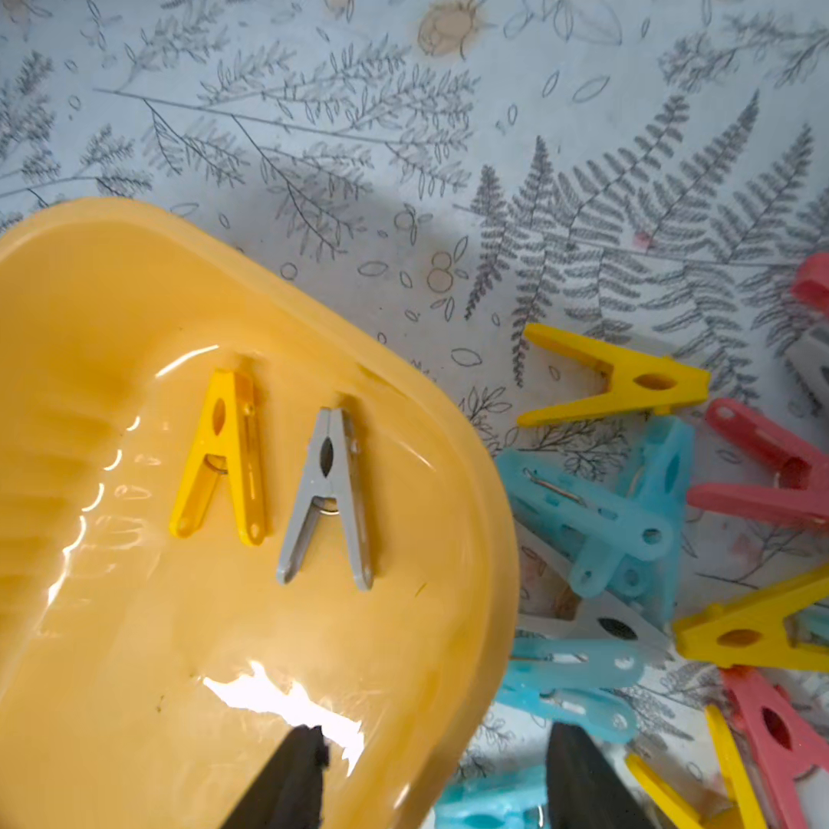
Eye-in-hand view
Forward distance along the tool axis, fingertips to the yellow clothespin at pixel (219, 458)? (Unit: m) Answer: 0.096 m
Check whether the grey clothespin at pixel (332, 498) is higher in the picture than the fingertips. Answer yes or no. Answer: Yes
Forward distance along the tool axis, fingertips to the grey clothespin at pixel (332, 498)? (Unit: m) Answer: 0.084 m
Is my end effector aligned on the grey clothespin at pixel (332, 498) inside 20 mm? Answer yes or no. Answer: No
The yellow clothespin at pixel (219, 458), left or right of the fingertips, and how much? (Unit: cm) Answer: Left: 7.5 cm
